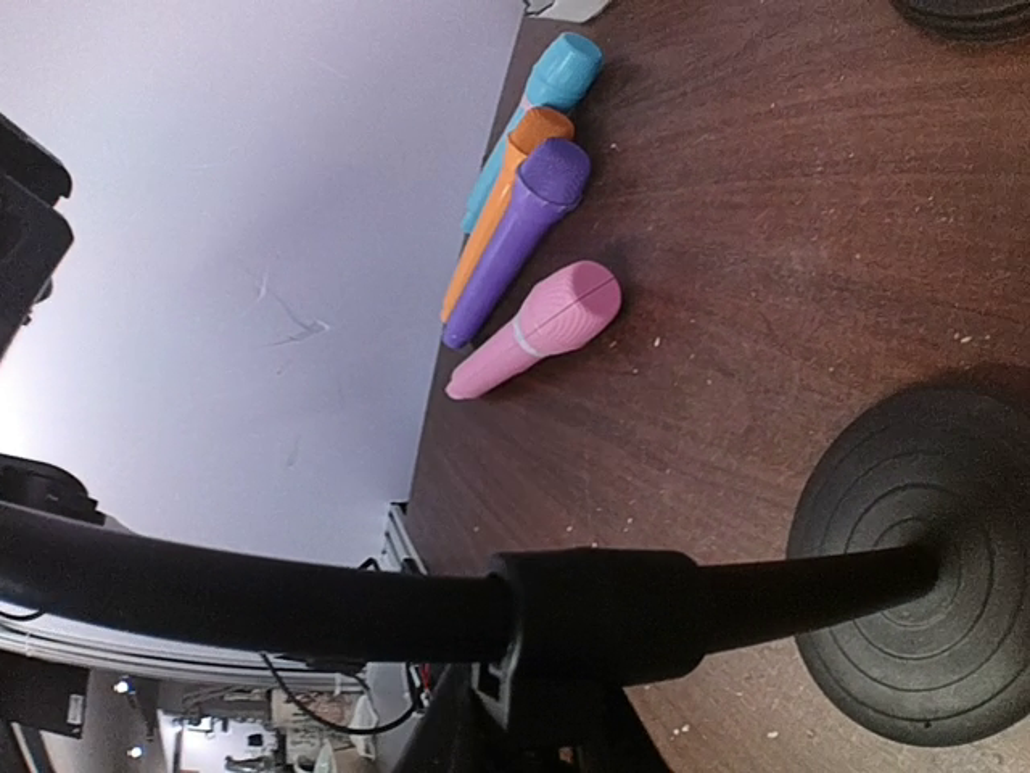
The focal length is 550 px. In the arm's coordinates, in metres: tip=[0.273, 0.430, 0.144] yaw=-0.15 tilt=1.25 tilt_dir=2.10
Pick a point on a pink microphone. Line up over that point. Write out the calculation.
Pink microphone: at (570, 305)
Going straight down, the gripper lands at: (850, 618)
Offset right in the image ≈ -0.113 m
Offset up in the image ≈ 0.167 m
Image right, in the arm's axes = (cos(yaw), sin(yaw)) = (cos(-0.15), sin(-0.15)) = (0.989, -0.149)
Image up, in the arm's axes = (-sin(yaw), cos(yaw)) = (0.149, 0.989)
Move = offset right × image right + offset up × image up = -0.113 × (0.989, -0.149) + 0.167 × (0.149, 0.989) = (-0.087, 0.182) m
Target = tip + move = (0.273, 0.430) + (-0.087, 0.182) = (0.186, 0.612) m
Distance to move = √((-0.087)² + 0.182²) = 0.202 m
Lined up before the move (within 0.02 m)? 0.202 ≥ 0.02, so no
